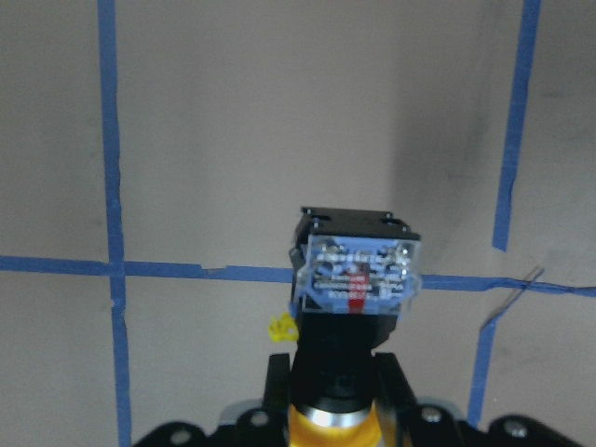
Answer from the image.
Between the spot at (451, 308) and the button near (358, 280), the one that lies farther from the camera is the spot at (451, 308).
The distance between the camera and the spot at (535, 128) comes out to 25.8 centimetres.
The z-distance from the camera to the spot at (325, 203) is 26.7 centimetres.
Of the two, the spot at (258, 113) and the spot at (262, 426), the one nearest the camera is the spot at (262, 426).
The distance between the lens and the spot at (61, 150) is 26.1 centimetres.
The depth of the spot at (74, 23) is 24.6 centimetres.
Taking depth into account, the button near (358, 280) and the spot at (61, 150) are 21.7 centimetres apart.
